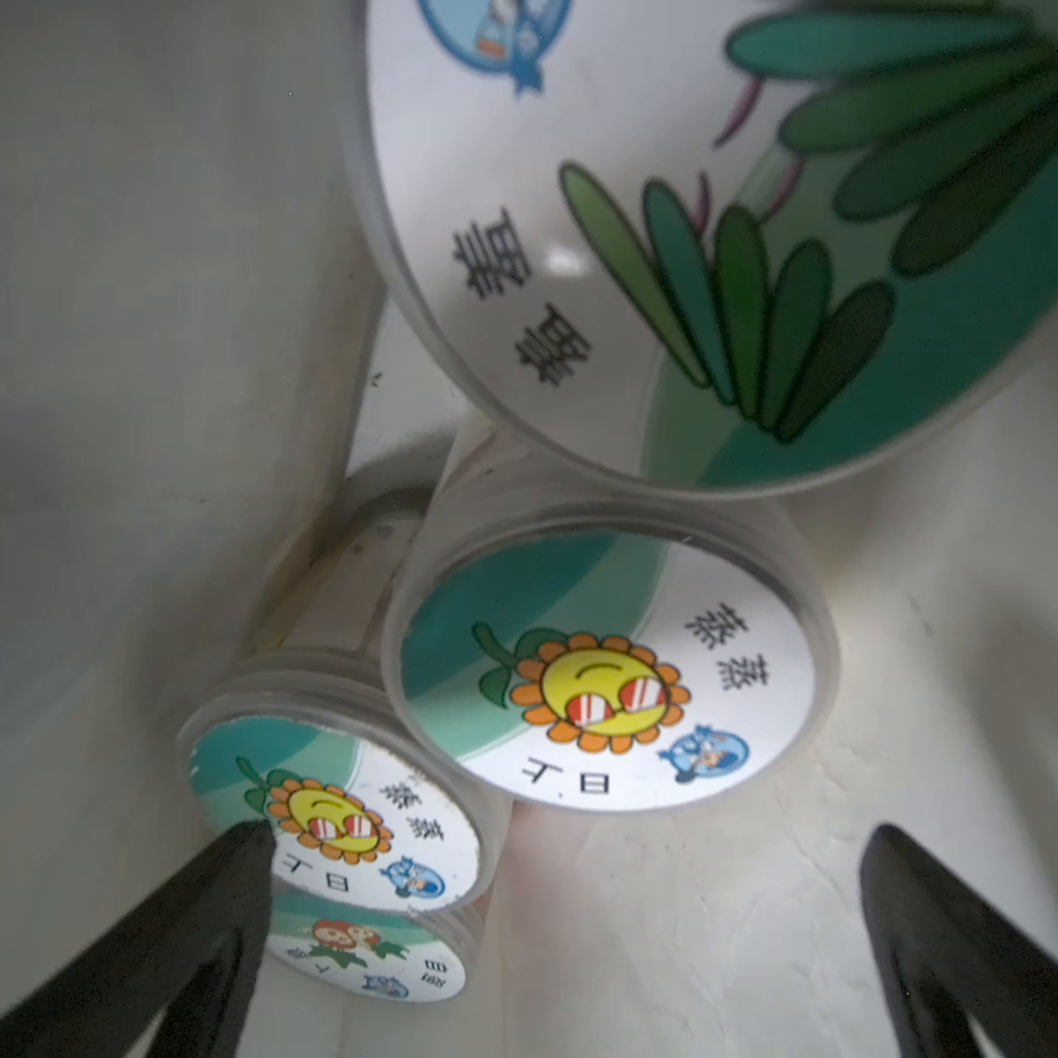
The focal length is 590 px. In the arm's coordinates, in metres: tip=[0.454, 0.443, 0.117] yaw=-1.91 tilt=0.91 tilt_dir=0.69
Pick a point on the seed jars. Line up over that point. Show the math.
Seed jars: at (607, 669)
Where the gripper would land: (706, 788)
Gap right in the image: about -0.004 m
Gap up in the image: about 0.026 m
Image right, in the arm's axes = (cos(yaw), sin(yaw)) = (cos(-1.91), sin(-1.91)) = (-0.333, -0.943)
Image up, in the arm's axes = (-sin(yaw), cos(yaw)) = (0.943, -0.333)
Move = gap right * image right + gap up * image up = -0.004 * (-0.333, -0.943) + 0.026 * (0.943, -0.333) = (0.026, -0.005) m
New position = tip + move = (0.454, 0.443) + (0.026, -0.005) = (0.480, 0.438) m
Length of the move = sqrt(0.026^2 + (-0.005)^2) = 0.026 m
Lined up to begin with (within 0.02 m)? 0.026 >= 0.02, so no
